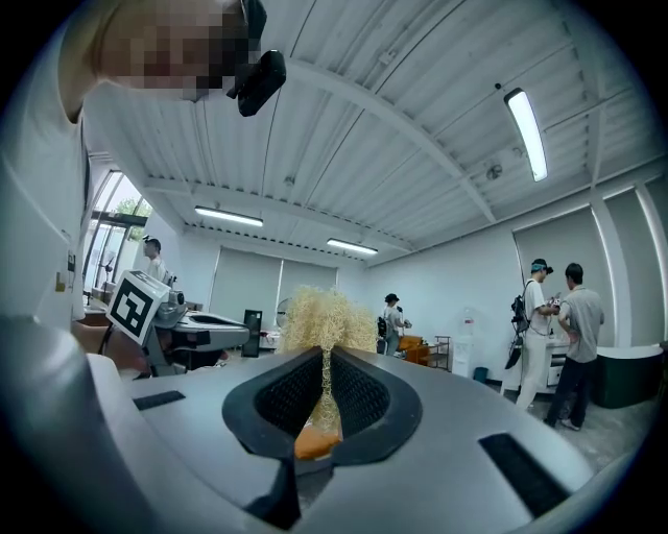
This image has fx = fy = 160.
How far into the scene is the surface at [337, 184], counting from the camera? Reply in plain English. Looks like 197 cm.
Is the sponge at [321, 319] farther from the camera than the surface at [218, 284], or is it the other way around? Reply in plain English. The more distant is the surface at [218, 284].
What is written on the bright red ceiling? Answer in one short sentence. The ceiling is white rather than red, and no writing can be seen on it.
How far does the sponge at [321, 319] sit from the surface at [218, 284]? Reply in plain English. Straight line: 411 cm.
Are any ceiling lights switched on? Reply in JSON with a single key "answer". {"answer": "yes"}
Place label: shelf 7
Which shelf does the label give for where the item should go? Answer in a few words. Shelf 7
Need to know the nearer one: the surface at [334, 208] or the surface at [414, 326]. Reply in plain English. Pretty sure it's the surface at [334, 208].
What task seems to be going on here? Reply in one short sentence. A gripper seems to be picking up or holding a frilly, pale yellow mesh item.
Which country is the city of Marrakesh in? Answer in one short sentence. Marrakesh is in Morocco.
